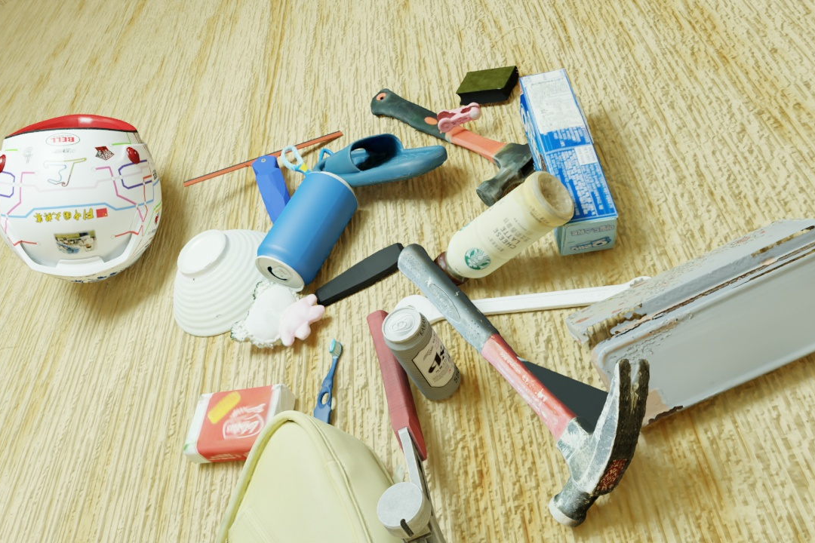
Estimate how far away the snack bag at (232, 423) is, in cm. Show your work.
Edges: (191, 422), (294, 408)
Actual size ≈ 11.2 cm
Apparent size = √((294 − 191)² + (422 − 408)²) = 104 px
Focal length ≈ 690 px
Depth = focal length × actual size ÷ apparent size = 690 × 11.2 ÷ 104 = 74.3 cm
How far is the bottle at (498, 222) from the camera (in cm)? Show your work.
Edges: (448, 276), (564, 186)
Actual size ≈ 14.9 cm
Apparent size = √((564 − 448)² + (276 − 186)²) = 147 px
Depth = focal length × actual size ÷ apparent size = 690 × 14.9 ÷ 147 = 69.9 cm
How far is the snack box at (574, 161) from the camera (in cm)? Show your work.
Edges: (542, 72), (595, 251)
Actual size ≈ 20.2 cm
Apparent size = √((595 − 542)² + (251 − 72)²) = 187 px
Depth = focal length × actual size ÷ apparent size = 690 × 20.2 ÷ 187 = 74.5 cm
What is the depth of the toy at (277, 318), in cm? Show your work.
Edges: (230, 335), (324, 306)
Actual size ≈ 11.7 cm
Apparent size = √((324 − 230)² + (335 − 306)²) = 98 px
Depth = focal length × actual size ÷ apparent size = 690 × 11.7 ÷ 98 = 82.4 cm
